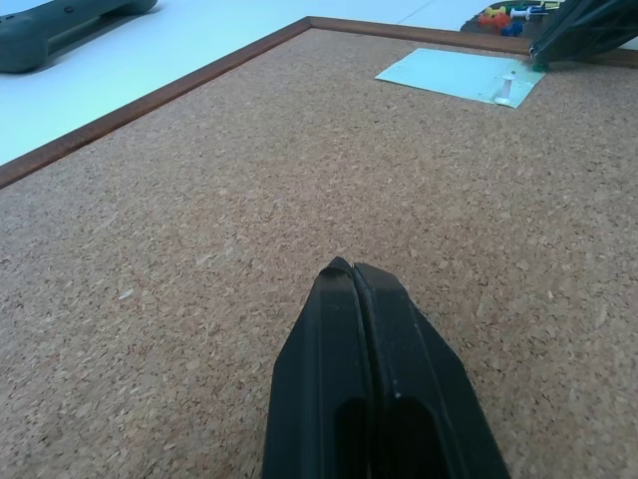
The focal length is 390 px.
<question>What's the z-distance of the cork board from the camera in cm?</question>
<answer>12.5 centimeters</answer>
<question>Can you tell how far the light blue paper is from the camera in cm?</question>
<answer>20.3 centimeters</answer>
